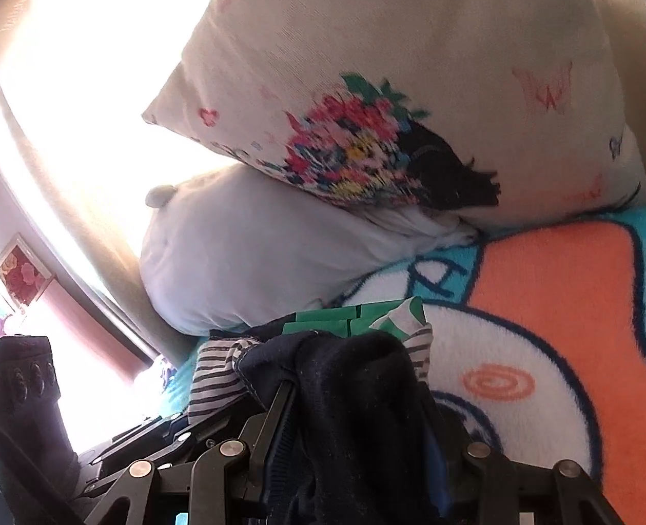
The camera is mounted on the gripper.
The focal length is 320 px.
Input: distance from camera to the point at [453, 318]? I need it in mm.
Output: about 212 mm
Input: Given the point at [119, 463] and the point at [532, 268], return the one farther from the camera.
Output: the point at [532, 268]
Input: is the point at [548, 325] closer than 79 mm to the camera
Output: no
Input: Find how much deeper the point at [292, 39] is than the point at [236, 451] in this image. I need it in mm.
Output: about 70 mm
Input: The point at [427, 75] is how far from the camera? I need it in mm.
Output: about 139 mm
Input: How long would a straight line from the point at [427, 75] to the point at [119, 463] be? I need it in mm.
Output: about 279 mm
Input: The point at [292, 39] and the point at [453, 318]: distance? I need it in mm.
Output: about 212 mm
